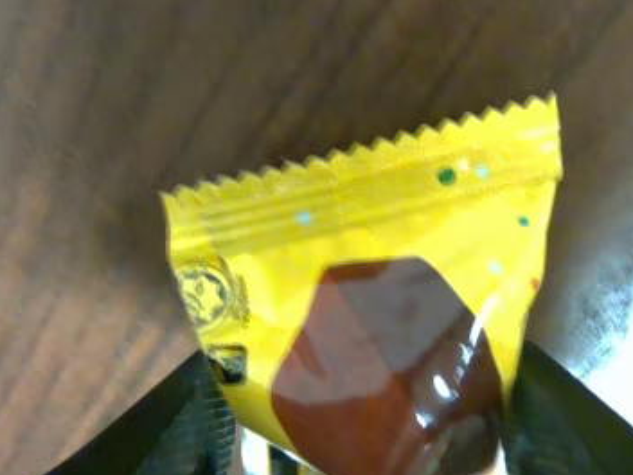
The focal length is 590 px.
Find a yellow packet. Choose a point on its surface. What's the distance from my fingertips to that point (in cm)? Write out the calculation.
Where the fingertips would meet: at (360, 388), depth ≈ 9.5 cm
Yellow packet: at (356, 256), depth ≈ 7.4 cm
Ahead = object depth - fingertip depth = 7.4 - 9.5 = -2.1 cm
Right of the fingertips ≈ 0.0 cm
Down from the fingertips ≈ -2.4 cm
Distance = √(ahead² + right² + down²) = √((-2.1)² + 0.0² + (-2.4)²) = 3.2 cm
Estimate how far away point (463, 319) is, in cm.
7.5
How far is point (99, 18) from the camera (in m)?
0.090
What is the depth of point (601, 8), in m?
0.077
